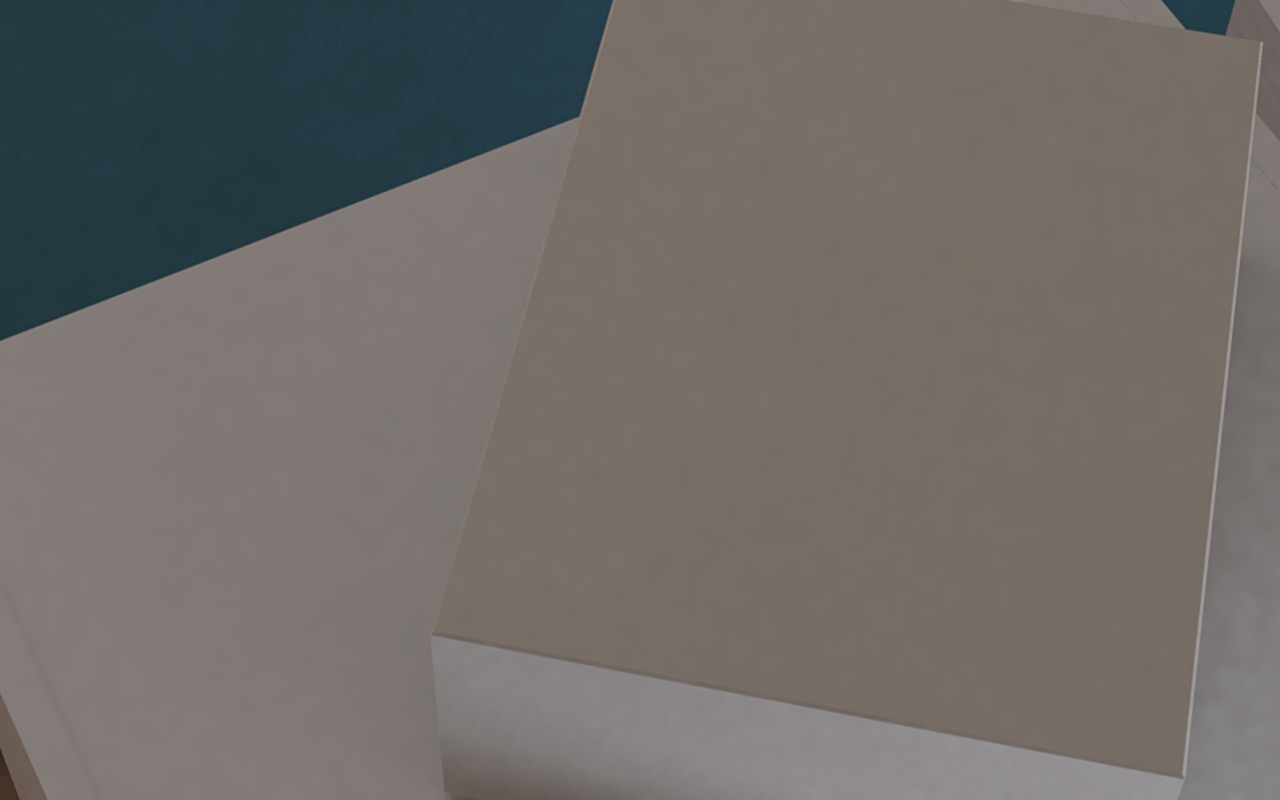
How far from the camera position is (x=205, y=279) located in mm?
774

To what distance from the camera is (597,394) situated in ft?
2.15

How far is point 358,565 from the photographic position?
0.72 m

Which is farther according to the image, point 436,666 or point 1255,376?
point 1255,376

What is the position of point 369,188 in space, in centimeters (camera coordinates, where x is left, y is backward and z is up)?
(25.3, -258.5, 19.8)

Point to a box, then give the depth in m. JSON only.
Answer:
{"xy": [859, 414], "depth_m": 0.655}

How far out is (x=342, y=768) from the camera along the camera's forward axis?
0.69 metres

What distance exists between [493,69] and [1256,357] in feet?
6.42

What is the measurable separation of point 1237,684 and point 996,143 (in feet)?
0.50

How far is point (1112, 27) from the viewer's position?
2.381 ft

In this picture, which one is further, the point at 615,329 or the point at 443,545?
the point at 443,545

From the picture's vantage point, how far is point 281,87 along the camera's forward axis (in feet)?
8.70

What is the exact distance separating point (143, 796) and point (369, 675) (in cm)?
6.4

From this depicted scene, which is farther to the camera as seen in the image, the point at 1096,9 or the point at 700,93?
the point at 1096,9

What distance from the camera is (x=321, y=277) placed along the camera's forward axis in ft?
2.54

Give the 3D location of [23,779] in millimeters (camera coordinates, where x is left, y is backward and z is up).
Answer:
(182, -813, -112)

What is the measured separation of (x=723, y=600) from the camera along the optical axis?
2.051 ft

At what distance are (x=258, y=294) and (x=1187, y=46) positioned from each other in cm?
26.2
